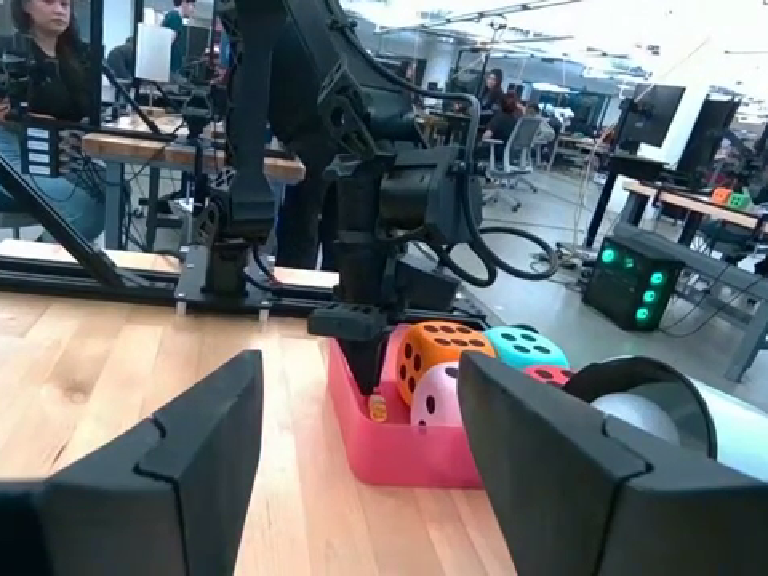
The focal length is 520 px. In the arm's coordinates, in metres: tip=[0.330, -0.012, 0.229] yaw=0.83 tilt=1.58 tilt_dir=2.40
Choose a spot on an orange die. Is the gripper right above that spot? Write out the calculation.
Orange die: pixel (437, 341)
Spot straight below the gripper: below the picture
Error right in the picture ≈ 0.134 m
Error up in the picture ≈ 0.377 m
Picture right, in the arm's axes = (cos(yaw), sin(yaw)) = (cos(0.83), sin(0.83)) = (0.675, 0.738)
Picture up, in the arm's axes = (-sin(yaw), cos(yaw)) = (-0.738, 0.675)
Move = error right * picture right + error up * picture up = 0.134 * (0.675, 0.738) + 0.377 * (-0.738, 0.675) = (-0.188, 0.353) m
Goal = tip + move = (0.330, -0.012) + (-0.188, 0.353) = (0.142, 0.341) m
Length of the move = sqrt((-0.188)^2 + 0.353^2) = 0.400 m
Lined up (within 0.02 m)? 0.400 >= 0.02, so no
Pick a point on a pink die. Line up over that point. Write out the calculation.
Pink die: pixel (434, 408)
Spot straight below the gripper: below the picture
Error right in the picture ≈ 0.118 m
Error up in the picture ≈ 0.289 m
Picture right, in the arm's axes = (cos(yaw), sin(yaw)) = (cos(0.83), sin(0.83)) = (0.675, 0.738)
Picture up, in the arm's axes = (-sin(yaw), cos(yaw)) = (-0.738, 0.675)
Move = error right * picture right + error up * picture up = 0.118 * (0.675, 0.738) + 0.289 * (-0.738, 0.675) = (-0.134, 0.282) m
Goal = tip + move = (0.330, -0.012) + (-0.134, 0.282) = (0.196, 0.270) m
Length of the move = sqrt((-0.134)^2 + 0.282^2) = 0.312 m
Lined up to begin with (within 0.02 m)? 0.312 >= 0.02, so no
